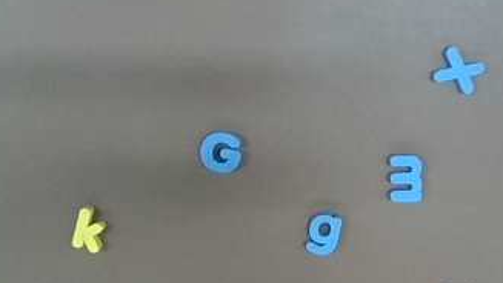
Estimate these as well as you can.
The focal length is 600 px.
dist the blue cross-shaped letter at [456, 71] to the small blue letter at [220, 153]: 19 cm
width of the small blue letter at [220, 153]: 3 cm
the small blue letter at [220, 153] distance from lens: 46 cm
